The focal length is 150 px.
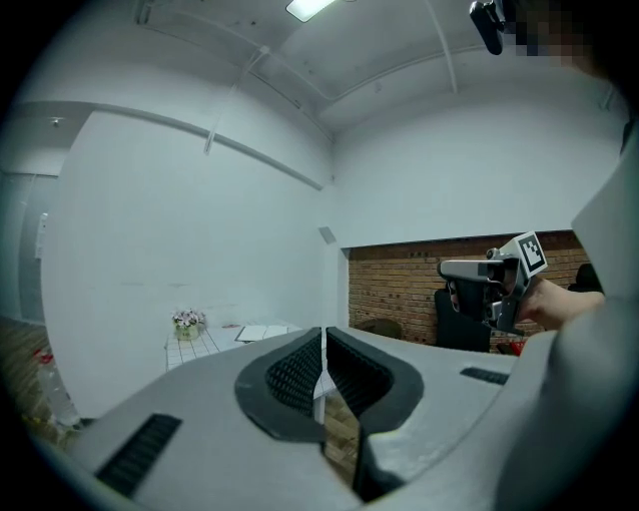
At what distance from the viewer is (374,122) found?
1504 millimetres

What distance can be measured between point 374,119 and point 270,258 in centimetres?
213.5

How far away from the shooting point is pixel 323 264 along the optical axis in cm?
176.3

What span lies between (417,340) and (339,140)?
266.6 centimetres

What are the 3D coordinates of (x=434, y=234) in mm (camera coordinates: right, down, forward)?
(983, -175, 1107)

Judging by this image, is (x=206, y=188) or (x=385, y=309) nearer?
(x=206, y=188)

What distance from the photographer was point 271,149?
3.959 ft

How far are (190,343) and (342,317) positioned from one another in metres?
1.50

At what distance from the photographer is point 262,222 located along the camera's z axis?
1218 millimetres

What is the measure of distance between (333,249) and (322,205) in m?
0.54

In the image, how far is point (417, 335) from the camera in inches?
48.59

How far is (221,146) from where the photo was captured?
0.92 metres

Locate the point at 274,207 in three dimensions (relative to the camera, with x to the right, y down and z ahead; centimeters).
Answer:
(-40.5, -43.2, 130.6)

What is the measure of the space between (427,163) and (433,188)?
10.94 inches

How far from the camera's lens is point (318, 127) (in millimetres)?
1704

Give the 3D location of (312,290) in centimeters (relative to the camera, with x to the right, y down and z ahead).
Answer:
(-7.1, 37.8, 162.3)

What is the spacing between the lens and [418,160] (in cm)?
118.5

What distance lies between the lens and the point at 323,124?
1.72 metres

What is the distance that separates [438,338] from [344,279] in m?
1.13

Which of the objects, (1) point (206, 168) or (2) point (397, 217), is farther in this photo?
(2) point (397, 217)

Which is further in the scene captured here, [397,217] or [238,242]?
[397,217]
